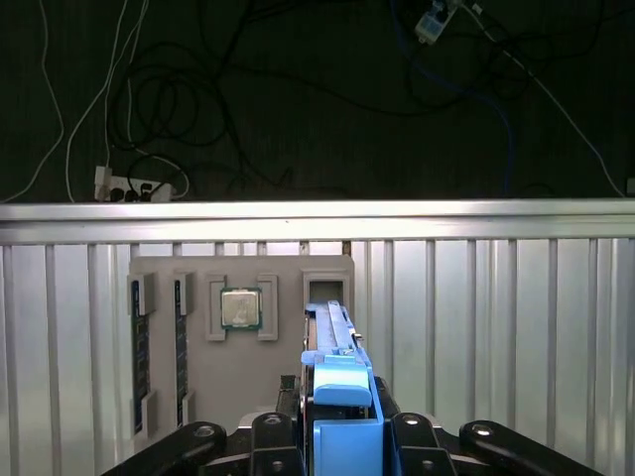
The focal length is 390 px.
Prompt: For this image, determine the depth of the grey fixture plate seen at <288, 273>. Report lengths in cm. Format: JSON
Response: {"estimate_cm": 36.3}

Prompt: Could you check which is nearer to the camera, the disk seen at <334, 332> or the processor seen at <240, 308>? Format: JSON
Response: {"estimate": "disk"}

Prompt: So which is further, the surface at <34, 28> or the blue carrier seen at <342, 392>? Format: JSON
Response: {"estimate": "surface at <34, 28>"}

